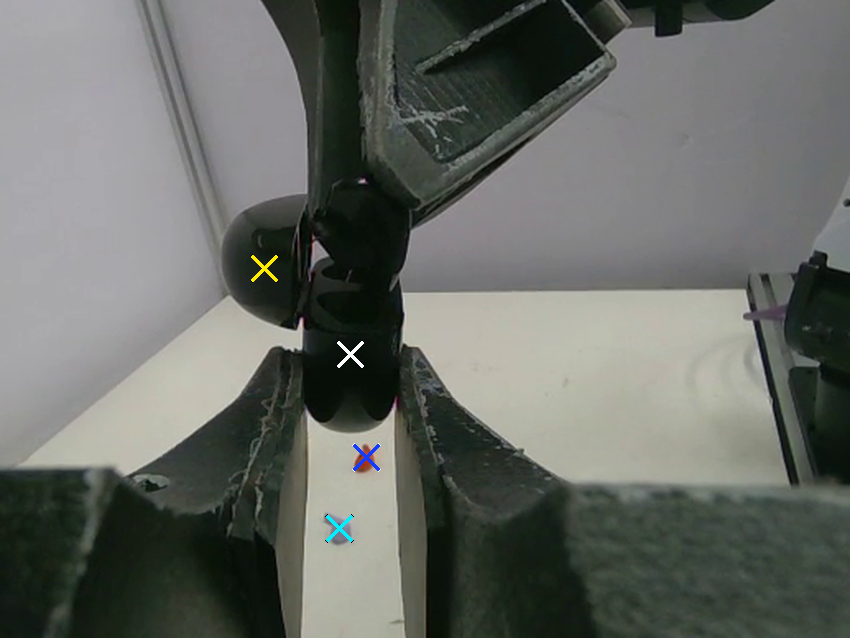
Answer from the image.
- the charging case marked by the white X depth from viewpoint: 12.3 centimetres
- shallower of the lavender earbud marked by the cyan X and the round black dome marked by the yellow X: the round black dome
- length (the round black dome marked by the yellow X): 2.4 centimetres
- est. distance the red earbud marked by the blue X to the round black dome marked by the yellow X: 46.5 centimetres
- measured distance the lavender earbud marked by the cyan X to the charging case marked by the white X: 40.8 centimetres
